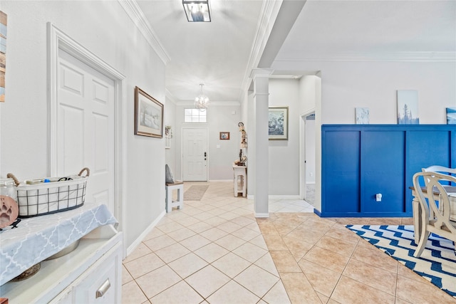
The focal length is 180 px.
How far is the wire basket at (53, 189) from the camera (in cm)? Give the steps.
Opposite edges: (7, 177), (90, 171)
Actual span ~ 36.3 cm
Span in pixels = sqrt((90 - 7)**2 + (177 - 171)**2) = 83 px
Depth = focal length * actual span / span in pixels = 180 * 36.3 / 83 = 78.7 cm
